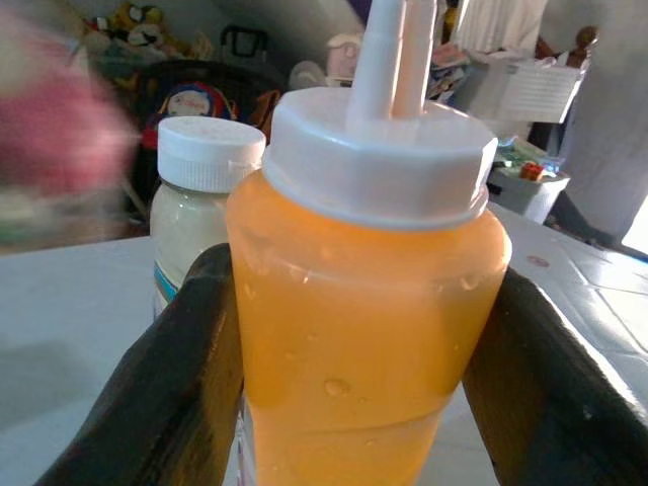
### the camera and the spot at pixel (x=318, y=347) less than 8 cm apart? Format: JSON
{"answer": true}

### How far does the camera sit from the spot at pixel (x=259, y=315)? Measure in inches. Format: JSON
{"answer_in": 2.6}

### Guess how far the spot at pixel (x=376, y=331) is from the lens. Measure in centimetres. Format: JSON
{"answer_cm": 6.1}

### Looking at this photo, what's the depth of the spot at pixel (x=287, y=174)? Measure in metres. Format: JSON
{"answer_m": 0.062}

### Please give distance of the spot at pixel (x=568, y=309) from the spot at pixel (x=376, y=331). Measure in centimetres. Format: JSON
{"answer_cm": 37.3}

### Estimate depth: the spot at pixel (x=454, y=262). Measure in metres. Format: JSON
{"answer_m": 0.061}

